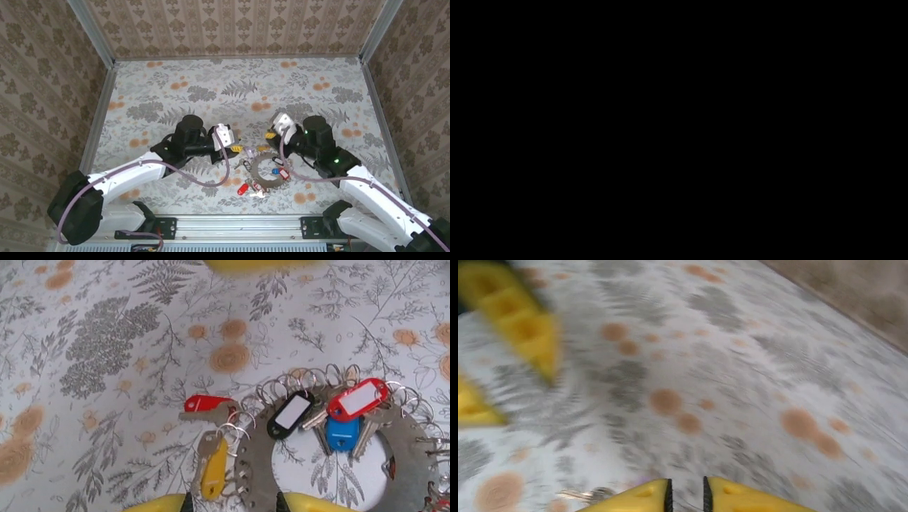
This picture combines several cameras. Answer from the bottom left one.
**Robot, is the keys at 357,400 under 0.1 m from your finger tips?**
No

